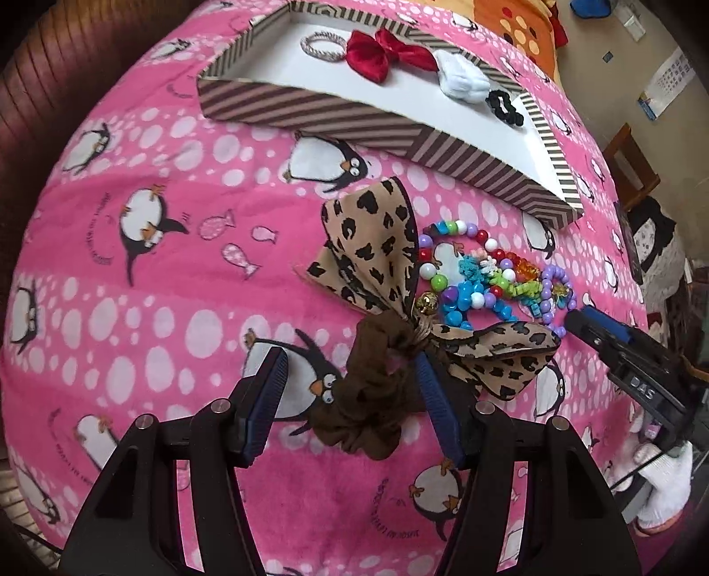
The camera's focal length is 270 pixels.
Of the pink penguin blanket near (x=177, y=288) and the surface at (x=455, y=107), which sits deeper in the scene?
The surface at (x=455, y=107) sits farther back.
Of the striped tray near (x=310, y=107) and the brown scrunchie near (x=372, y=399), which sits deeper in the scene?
The striped tray sits farther back.
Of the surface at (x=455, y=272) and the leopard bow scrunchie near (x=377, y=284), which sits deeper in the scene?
The surface at (x=455, y=272) sits farther back.
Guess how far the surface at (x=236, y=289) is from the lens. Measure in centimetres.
About 12.5 centimetres from the camera.
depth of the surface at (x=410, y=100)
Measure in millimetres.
Estimated at 200 millimetres.
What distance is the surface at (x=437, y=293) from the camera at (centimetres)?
It's 14.9 centimetres away.
